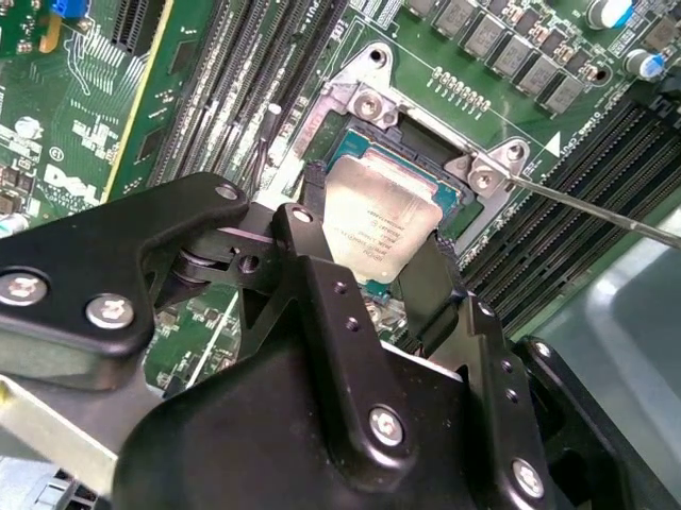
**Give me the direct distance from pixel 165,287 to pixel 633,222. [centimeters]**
Best guess: 10.8cm.

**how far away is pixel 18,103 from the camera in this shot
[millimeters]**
I'd say 144mm.

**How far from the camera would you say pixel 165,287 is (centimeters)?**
That's 9.6cm.

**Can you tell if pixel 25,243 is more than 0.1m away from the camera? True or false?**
False

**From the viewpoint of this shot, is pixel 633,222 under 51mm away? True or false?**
False

